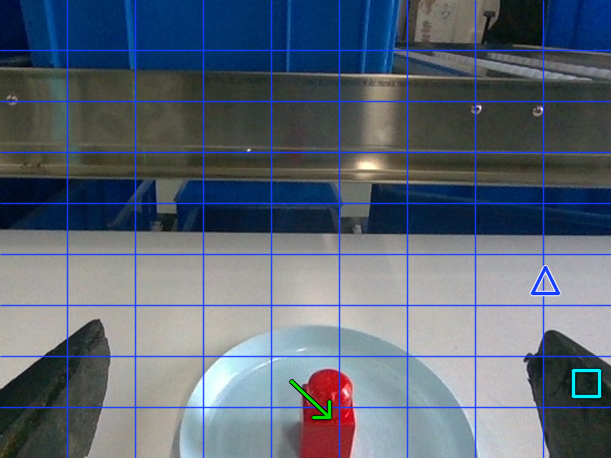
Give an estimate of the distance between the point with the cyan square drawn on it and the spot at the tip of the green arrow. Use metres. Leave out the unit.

0.223

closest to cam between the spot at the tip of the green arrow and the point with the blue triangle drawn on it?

spot at the tip of the green arrow

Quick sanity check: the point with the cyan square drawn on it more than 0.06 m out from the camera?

yep

